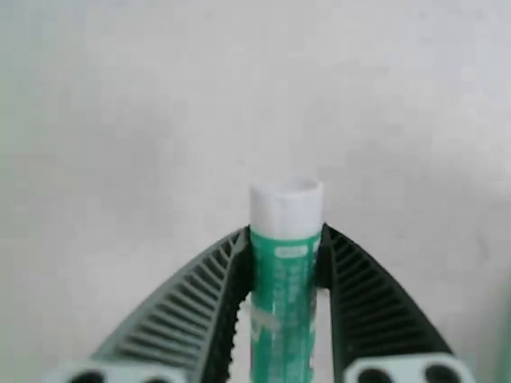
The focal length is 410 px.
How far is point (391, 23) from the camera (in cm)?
24.4
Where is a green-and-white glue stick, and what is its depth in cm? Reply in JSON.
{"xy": [285, 209], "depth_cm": 11.2}
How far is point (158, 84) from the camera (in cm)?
25.0
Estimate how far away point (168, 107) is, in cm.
24.9
